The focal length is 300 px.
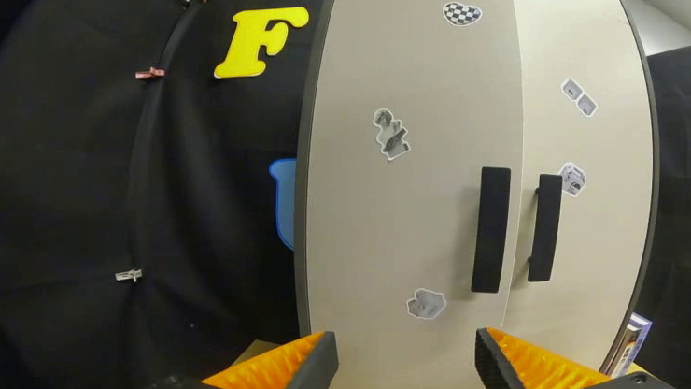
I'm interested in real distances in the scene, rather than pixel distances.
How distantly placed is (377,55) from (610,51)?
36.3cm

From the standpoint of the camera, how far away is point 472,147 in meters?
0.291

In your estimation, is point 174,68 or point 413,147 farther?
point 174,68

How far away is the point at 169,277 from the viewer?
2.763ft

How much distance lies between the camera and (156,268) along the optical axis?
0.814m

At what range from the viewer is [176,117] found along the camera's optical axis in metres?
0.852

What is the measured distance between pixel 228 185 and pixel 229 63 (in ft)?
1.508

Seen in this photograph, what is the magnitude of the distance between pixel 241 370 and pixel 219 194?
85.3 cm

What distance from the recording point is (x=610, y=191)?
28.2 centimetres

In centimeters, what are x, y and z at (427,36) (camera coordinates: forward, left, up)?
(30.5, -8.9, 21.9)

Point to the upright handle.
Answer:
[490, 228]

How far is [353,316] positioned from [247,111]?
0.773 meters

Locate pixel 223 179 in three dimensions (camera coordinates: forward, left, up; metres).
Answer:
(0.876, 0.382, 0.053)

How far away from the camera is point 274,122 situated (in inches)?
34.48

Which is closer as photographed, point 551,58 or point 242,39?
point 551,58

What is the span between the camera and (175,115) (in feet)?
2.793

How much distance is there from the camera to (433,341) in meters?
0.310

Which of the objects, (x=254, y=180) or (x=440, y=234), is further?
(x=254, y=180)
